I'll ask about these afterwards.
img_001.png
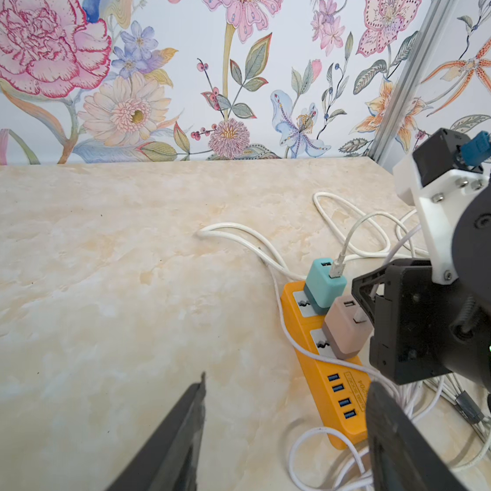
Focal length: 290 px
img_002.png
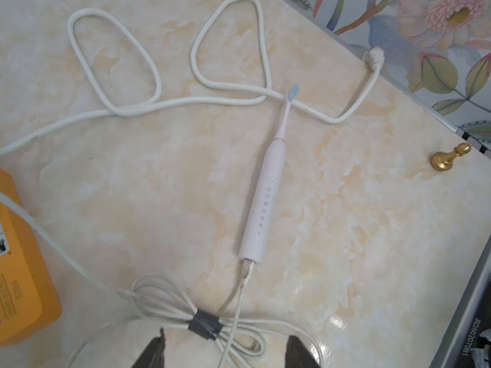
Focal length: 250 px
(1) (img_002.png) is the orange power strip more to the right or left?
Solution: left
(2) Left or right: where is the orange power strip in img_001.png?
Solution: right
